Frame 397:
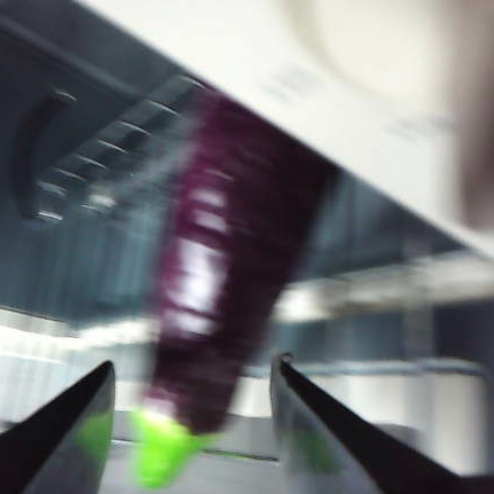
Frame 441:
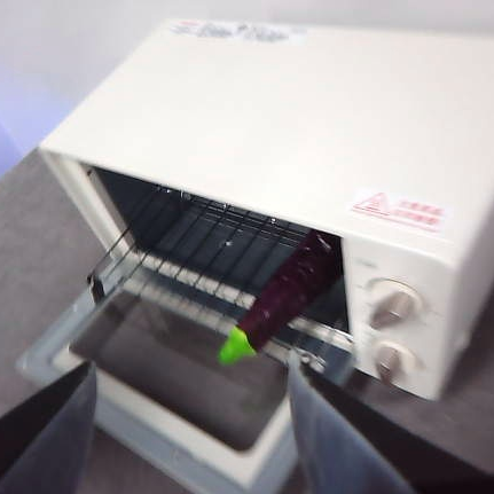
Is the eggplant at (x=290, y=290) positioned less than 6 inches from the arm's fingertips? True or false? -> False.
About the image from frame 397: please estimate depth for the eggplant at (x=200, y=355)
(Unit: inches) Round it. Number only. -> 6
